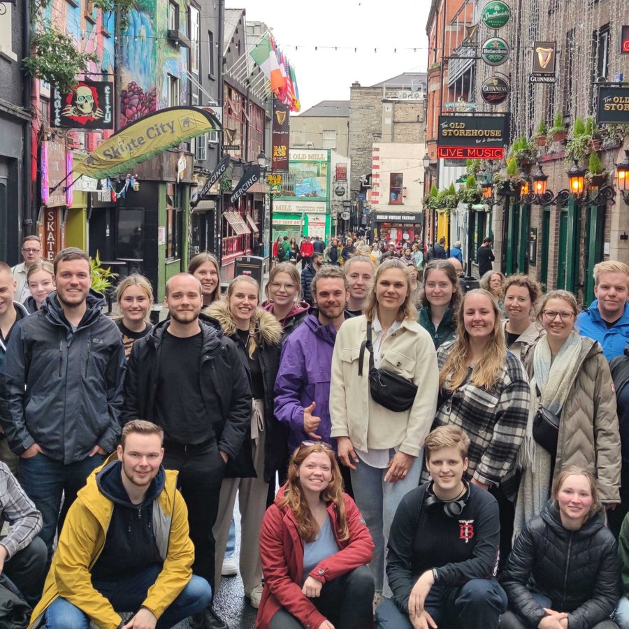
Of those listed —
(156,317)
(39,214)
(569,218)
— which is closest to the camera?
(156,317)

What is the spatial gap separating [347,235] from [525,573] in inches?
2022

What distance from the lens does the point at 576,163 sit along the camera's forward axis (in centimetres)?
1792

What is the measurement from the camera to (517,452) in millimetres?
5379

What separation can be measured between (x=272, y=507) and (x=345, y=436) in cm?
69

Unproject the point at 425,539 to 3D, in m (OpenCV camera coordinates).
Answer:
(0.60, 1.23, 4.98)

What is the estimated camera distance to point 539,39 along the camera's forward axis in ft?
80.6

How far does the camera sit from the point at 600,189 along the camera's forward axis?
16.8 m

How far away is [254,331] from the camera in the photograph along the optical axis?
5992 millimetres

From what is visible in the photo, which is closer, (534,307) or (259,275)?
(534,307)

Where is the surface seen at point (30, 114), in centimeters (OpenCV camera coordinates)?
(-468, -329, 1505)

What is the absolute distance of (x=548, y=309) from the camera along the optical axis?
5.61m

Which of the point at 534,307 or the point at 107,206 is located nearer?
the point at 534,307

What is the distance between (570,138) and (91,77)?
10576mm

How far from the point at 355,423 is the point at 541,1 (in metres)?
21.8

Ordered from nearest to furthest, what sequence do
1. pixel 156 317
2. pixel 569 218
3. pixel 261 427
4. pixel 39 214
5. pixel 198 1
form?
pixel 261 427
pixel 156 317
pixel 39 214
pixel 569 218
pixel 198 1

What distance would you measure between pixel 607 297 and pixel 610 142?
10989mm

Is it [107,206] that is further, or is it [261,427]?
[107,206]

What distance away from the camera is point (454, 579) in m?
4.87

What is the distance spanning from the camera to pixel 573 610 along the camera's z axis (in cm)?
496

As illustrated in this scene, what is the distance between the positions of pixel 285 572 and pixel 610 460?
2003mm

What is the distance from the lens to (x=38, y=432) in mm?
5352

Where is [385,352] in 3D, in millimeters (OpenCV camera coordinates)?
(426, 229, 5480)
